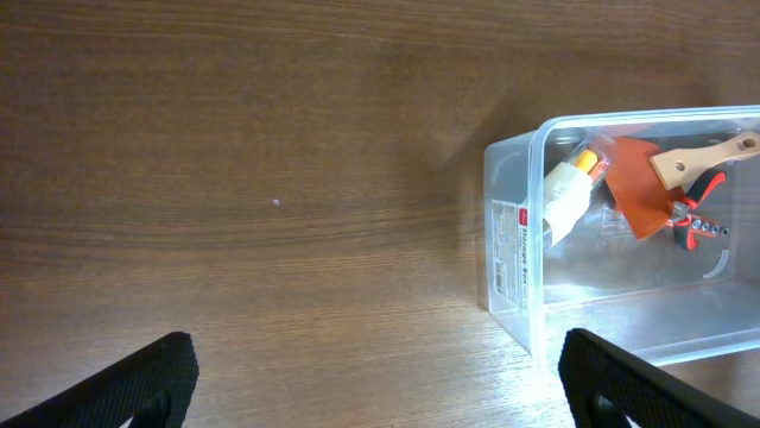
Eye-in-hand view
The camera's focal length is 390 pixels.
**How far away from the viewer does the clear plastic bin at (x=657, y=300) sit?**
Its depth is about 403 millimeters.

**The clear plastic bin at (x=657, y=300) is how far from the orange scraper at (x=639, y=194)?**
Roughly 135 millimeters in a straight line.

